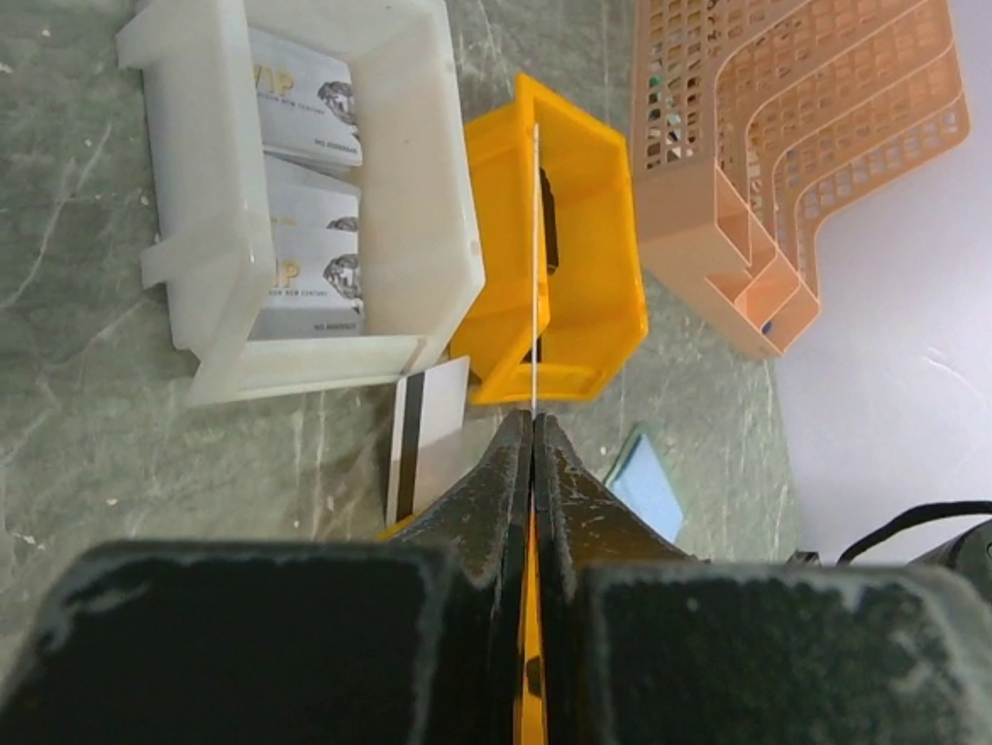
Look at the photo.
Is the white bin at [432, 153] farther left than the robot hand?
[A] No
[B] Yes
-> [B]
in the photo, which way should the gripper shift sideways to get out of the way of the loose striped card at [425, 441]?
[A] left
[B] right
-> [B]
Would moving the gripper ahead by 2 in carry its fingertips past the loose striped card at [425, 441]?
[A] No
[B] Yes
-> [A]
